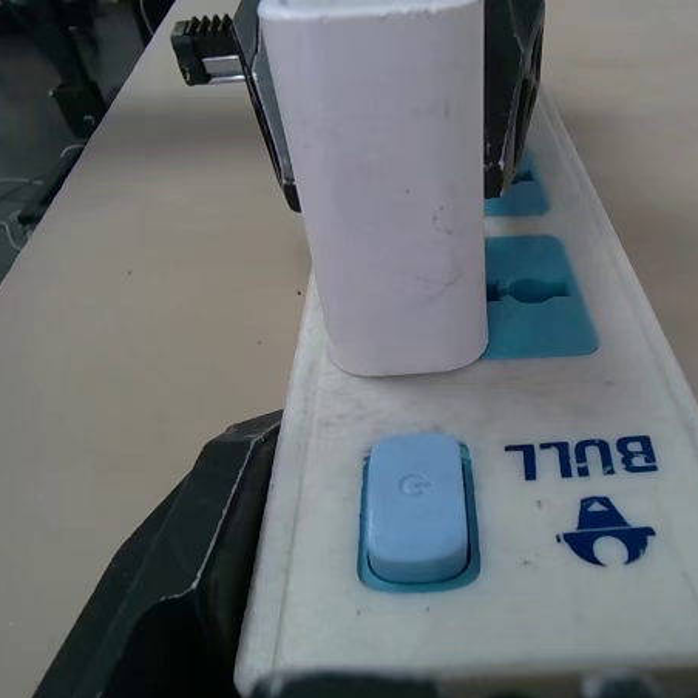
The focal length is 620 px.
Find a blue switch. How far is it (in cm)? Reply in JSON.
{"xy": [416, 524], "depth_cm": 6.4}
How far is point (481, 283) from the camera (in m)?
0.079
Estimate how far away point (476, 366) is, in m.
0.083
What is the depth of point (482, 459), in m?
0.072
